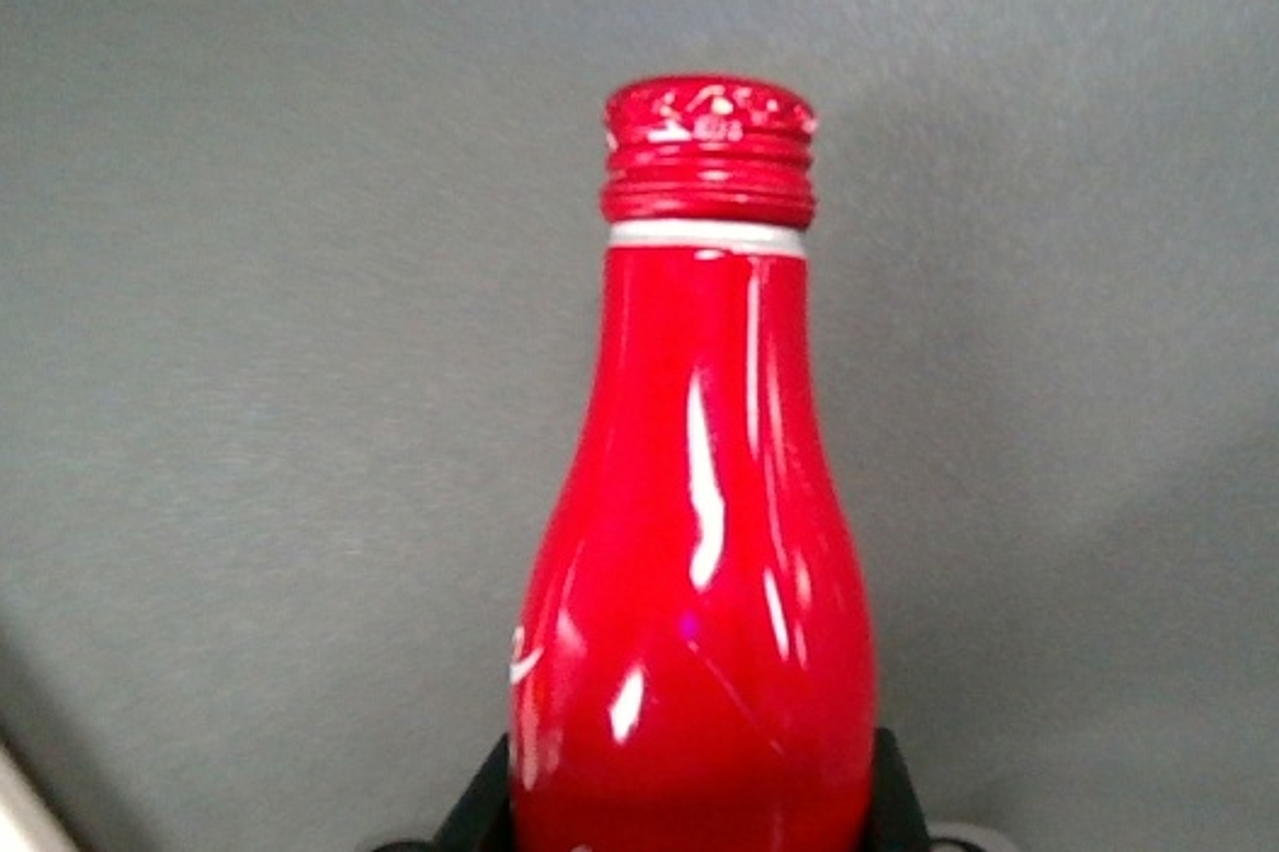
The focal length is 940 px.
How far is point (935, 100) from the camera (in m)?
0.159
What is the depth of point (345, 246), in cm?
16.7
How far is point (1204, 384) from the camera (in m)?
0.162
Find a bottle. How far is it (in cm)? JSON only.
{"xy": [692, 646], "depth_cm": 10.5}
